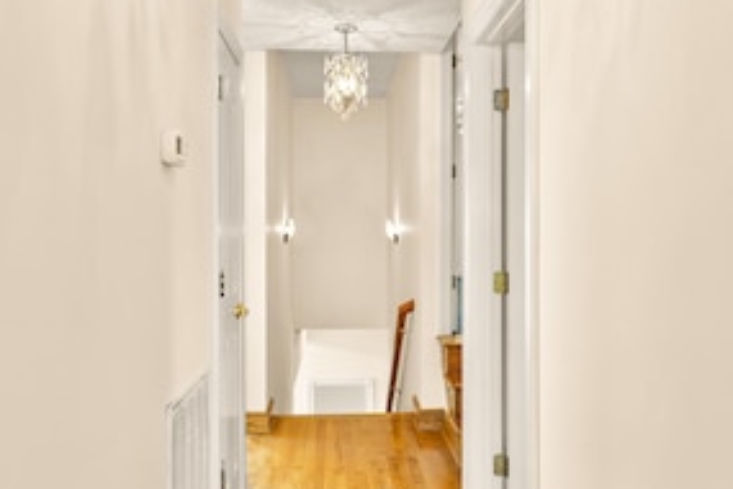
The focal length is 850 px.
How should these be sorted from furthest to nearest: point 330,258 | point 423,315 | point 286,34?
point 330,258 > point 423,315 > point 286,34

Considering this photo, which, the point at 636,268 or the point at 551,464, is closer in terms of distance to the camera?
the point at 636,268

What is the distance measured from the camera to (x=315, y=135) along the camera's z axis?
338 inches

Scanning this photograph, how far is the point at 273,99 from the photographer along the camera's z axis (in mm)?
6406

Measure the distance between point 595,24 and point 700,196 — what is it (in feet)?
2.18

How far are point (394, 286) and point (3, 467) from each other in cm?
682

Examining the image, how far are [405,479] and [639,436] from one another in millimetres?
2824

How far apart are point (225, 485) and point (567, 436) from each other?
171cm

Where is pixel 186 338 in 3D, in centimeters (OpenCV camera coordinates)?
(-54, 28, 255)

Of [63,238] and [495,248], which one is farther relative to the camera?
[495,248]

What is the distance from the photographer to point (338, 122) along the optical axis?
8.57 metres

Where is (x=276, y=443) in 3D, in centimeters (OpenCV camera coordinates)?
(-52, 116, 494)

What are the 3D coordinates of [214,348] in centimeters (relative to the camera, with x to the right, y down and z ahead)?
(-54, 37, 304)

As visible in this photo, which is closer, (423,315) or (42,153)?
(42,153)

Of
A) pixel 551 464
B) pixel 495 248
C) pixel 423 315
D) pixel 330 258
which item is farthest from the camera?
pixel 330 258

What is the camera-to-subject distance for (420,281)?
6061mm

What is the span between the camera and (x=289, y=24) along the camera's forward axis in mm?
4434

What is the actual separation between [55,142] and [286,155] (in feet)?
20.1

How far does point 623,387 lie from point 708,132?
0.58 meters

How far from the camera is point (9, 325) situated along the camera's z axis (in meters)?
1.18

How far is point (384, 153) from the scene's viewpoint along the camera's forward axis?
8.65 meters

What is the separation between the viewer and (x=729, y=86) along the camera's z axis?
3.87 ft

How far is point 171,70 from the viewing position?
2296 mm
